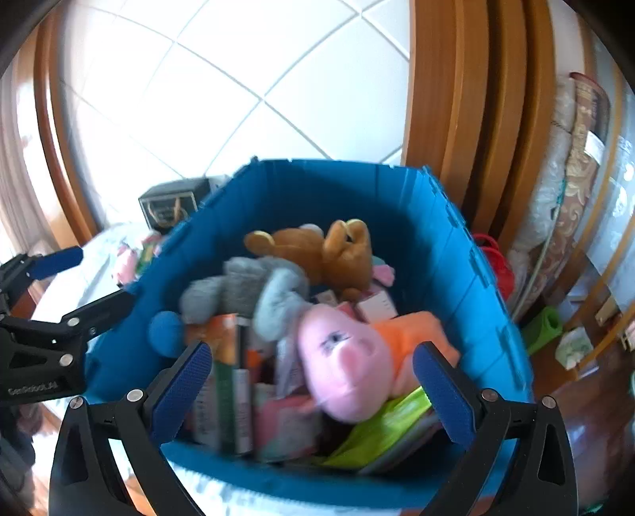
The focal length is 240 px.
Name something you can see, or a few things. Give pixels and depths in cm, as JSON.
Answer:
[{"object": "pink pig plush", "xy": [345, 357], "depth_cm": 18.3}, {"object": "lime-green packet", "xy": [381, 429], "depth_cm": 18.2}]

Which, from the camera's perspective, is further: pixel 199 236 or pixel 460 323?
pixel 199 236

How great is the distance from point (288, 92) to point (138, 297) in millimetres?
689

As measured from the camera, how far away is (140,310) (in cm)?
21.3

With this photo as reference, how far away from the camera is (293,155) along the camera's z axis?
0.735 meters

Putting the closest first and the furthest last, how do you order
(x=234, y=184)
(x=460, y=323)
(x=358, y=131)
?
(x=460, y=323), (x=234, y=184), (x=358, y=131)

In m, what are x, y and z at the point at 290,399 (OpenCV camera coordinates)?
(-0.021, 0.124, 0.212)

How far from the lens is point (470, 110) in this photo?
1.420 feet

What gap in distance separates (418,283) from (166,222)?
84.4 centimetres

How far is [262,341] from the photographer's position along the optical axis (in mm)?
234

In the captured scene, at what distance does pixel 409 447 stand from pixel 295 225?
1.750 ft

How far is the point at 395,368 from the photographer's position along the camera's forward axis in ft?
0.670

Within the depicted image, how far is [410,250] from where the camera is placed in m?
0.497

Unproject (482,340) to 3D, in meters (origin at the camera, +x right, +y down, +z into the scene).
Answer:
(0.173, 0.072, 0.199)

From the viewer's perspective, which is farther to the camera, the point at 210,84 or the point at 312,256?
the point at 210,84

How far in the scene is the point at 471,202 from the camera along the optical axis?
0.635m

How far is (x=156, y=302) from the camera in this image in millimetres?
240

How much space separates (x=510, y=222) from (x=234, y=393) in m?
0.909
